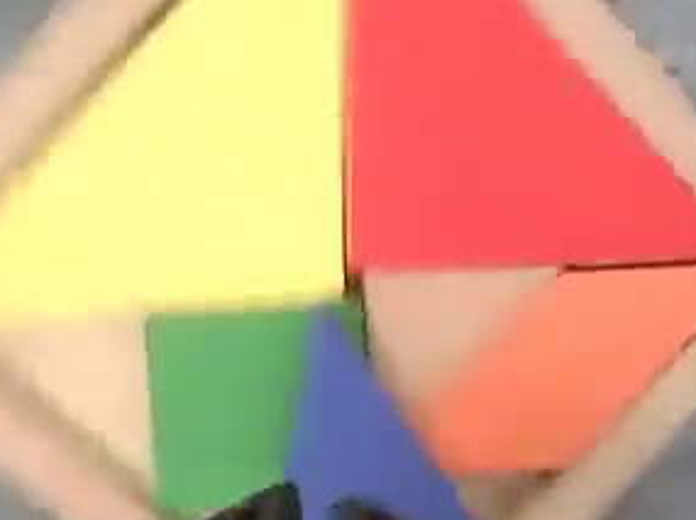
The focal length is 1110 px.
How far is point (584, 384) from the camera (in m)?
0.192
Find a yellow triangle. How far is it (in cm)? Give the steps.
Pixel: (184, 194)
Edge pixels: (120, 66), (342, 271)
Size in the image = sqrt((342 - 120)^2 + (271 - 66)^2) = 302 px
Real size: about 4.8 cm
Depth = focal length * real size / size in the image = 1110 * 4.8 / 302 = 17.6 cm
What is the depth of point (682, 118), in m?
0.185
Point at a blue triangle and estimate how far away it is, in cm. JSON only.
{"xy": [352, 447], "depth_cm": 17.7}
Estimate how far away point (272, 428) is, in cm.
18.6
